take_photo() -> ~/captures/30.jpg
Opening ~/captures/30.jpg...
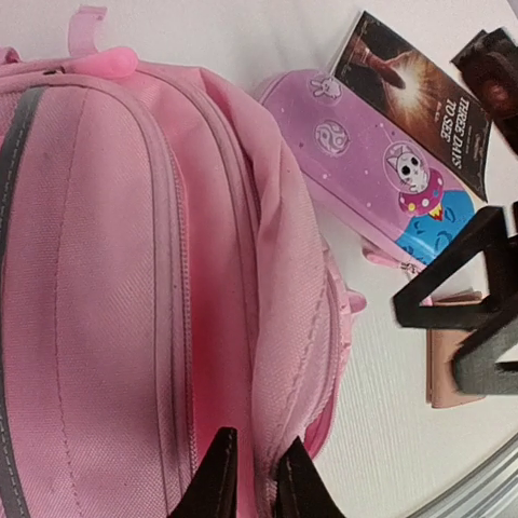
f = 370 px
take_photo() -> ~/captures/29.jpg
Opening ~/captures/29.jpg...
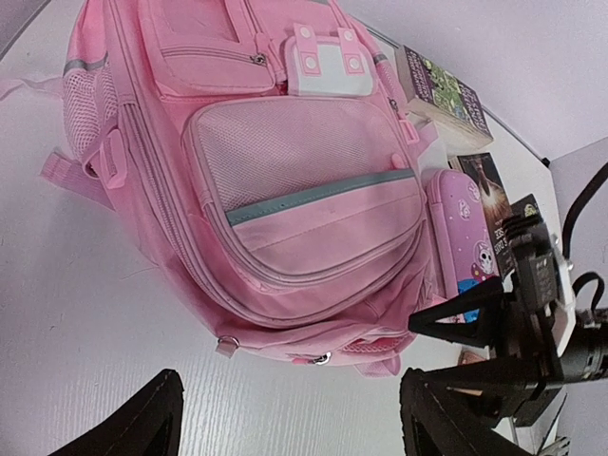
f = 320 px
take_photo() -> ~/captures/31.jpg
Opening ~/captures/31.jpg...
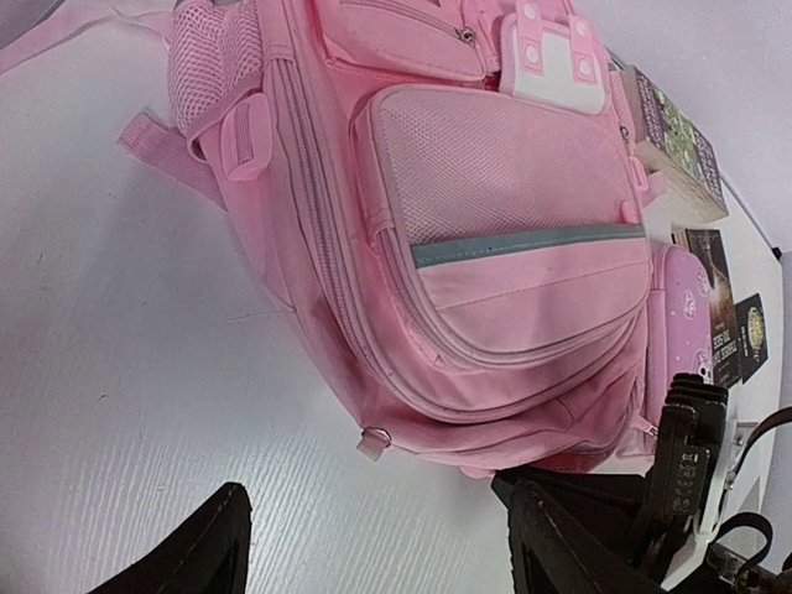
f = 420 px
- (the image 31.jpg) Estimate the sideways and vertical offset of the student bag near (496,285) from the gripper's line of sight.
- 51 mm right / 6 mm up
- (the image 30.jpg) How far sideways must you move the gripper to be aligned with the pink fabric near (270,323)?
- 2 mm right
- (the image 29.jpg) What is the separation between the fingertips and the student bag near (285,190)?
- 163 mm
